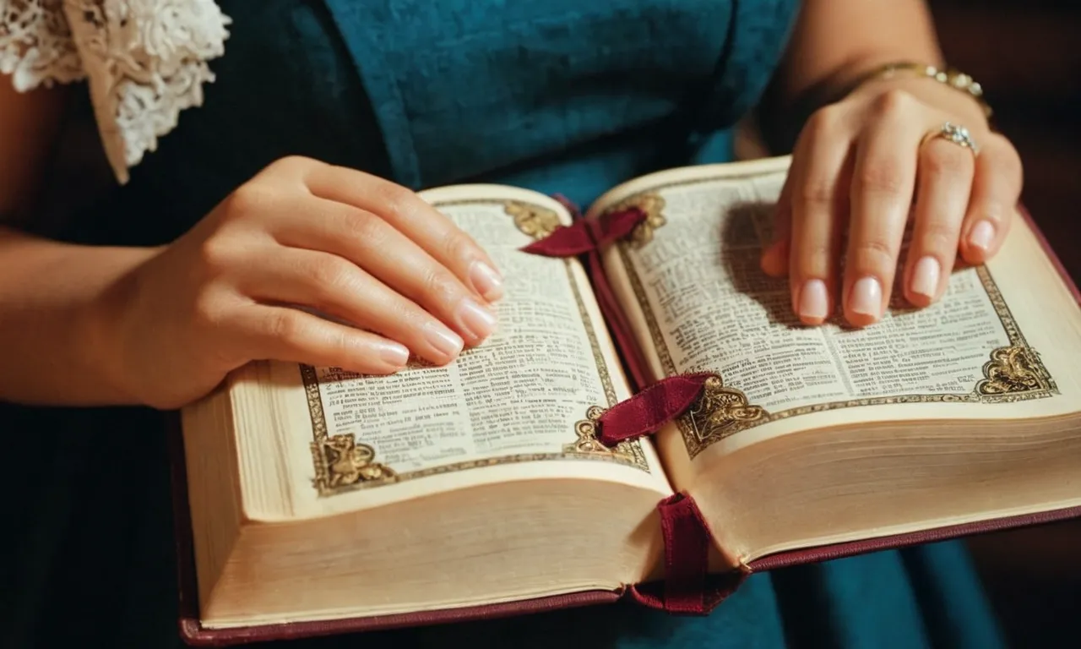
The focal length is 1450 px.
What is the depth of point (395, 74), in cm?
61.0
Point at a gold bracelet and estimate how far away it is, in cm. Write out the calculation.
Pixel: (931, 73)
Edges: (867, 73), (983, 89)
Span in the image = sqrt((983 - 867)^2 + (89 - 73)^2) = 117 px
Real span: about 5.5 cm
Distance = focal length * real span / span in the image = 1450 * 5.5 / 117 = 68.2 cm
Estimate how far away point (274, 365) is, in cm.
55.8
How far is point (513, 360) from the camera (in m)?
0.564
